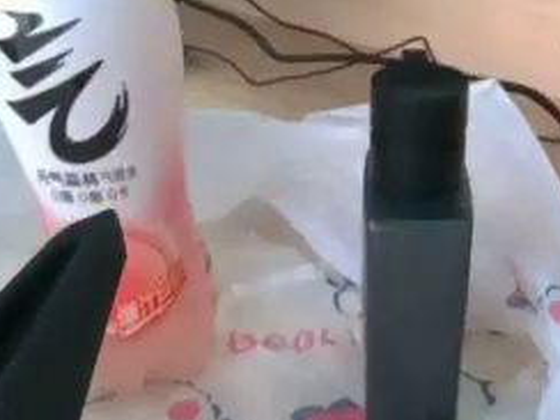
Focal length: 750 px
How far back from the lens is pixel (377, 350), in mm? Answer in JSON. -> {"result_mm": 263}
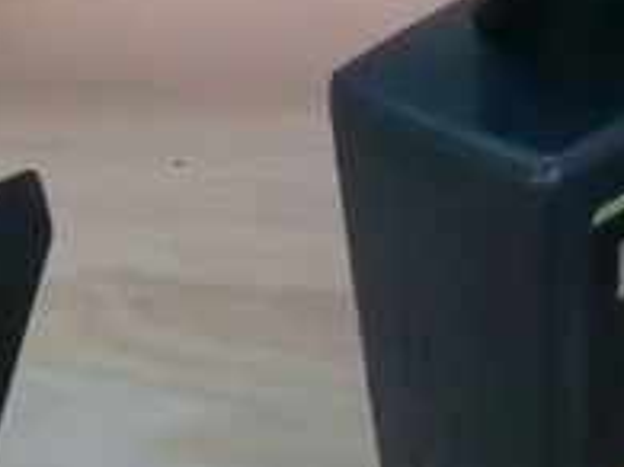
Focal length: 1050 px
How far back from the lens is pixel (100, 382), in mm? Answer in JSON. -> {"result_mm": 243}
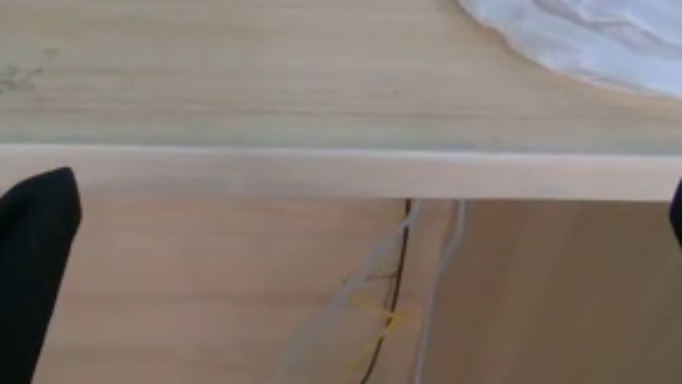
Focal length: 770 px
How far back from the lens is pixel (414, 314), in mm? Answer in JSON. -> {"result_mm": 1039}
